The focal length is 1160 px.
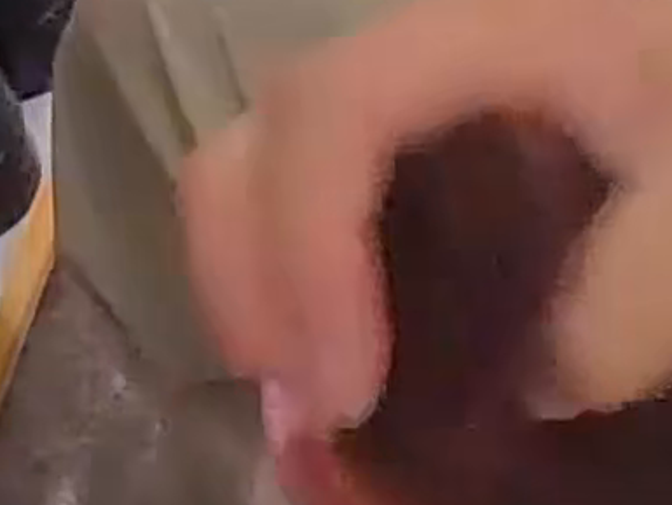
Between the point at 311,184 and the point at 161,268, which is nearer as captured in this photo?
the point at 311,184

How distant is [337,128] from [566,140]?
3.7cm

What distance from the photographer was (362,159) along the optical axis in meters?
0.158

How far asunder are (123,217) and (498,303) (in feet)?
1.582

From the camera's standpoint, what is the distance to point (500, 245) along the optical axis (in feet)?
0.563

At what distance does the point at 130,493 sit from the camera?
0.981 m

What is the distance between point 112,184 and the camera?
0.628 m

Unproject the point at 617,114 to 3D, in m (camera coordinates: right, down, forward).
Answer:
(0.042, -0.021, 0.176)

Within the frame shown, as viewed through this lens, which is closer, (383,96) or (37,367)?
(383,96)

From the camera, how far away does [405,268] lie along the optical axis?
172 millimetres

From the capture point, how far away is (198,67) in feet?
1.674

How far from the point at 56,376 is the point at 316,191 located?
86.6cm

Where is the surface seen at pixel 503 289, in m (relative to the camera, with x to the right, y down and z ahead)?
(0.025, 0.005, 0.173)

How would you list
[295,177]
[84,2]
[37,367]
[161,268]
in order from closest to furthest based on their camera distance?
[295,177] < [84,2] < [161,268] < [37,367]

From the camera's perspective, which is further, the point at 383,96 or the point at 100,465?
the point at 100,465

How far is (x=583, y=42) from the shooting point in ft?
0.588

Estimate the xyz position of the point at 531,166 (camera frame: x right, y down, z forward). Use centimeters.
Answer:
(2.9, -1.2, 17.1)

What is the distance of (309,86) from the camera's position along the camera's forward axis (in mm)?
158

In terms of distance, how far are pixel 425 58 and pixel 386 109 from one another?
0.036 feet

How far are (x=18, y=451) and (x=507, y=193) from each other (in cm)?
85.9

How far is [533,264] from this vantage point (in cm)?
17.2

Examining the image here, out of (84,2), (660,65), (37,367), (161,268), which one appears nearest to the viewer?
(660,65)
